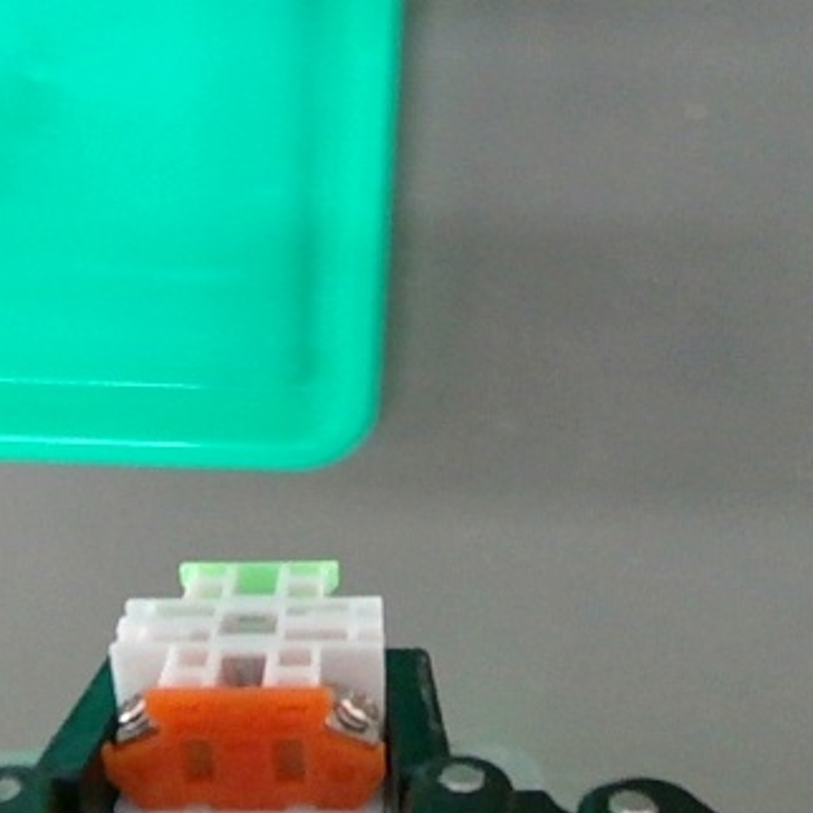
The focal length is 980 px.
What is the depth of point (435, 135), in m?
0.37
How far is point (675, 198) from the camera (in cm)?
38.4
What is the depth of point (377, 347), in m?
0.40
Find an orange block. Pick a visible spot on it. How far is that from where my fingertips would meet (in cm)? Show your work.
Where the fingertips would meet: pixel (266, 746), depth ~ 16.4 cm
Orange block: pixel (233, 751), depth ~ 12.5 cm
Forward = object depth - fingertip depth = 12.5 - 16.4 = -3.9 cm
Right of the fingertips ~ -0.2 cm
Down from the fingertips ~ -1.4 cm
Total distance = sqrt(forward**2 + right**2 + down**2) = sqrt((-3.9)**2 + (-0.2)**2 + (-1.4)**2) = 4.1 cm
